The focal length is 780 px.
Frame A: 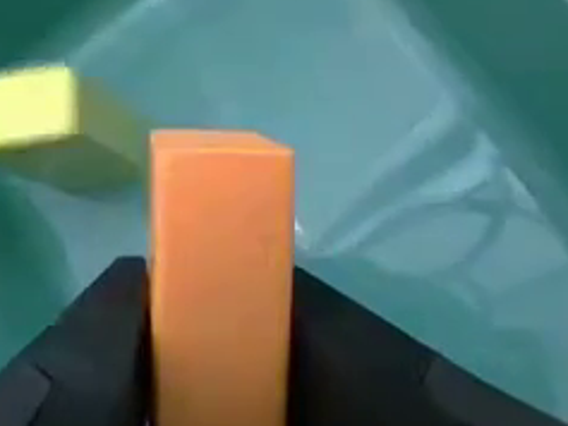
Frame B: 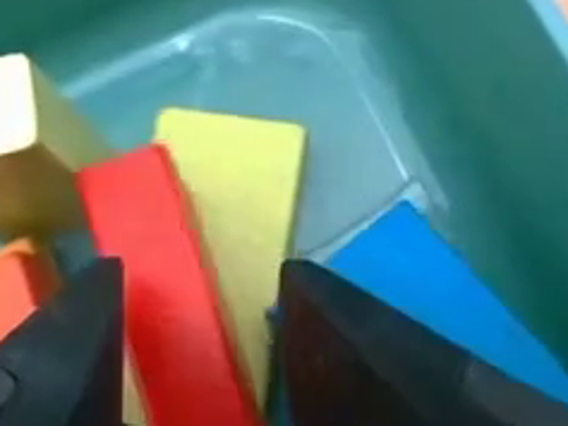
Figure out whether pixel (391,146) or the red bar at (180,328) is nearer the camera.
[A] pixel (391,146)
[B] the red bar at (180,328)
[B]

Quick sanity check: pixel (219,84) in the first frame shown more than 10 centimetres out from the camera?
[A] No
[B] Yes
[B]

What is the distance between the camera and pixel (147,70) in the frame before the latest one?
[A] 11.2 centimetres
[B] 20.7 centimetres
[B]

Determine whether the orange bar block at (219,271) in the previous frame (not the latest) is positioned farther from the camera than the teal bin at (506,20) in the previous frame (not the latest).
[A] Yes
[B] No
[B]

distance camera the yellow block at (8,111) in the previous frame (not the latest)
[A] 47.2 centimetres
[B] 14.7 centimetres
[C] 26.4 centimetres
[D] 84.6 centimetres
[B]

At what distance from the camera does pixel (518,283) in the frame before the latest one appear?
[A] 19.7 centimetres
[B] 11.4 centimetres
[A]

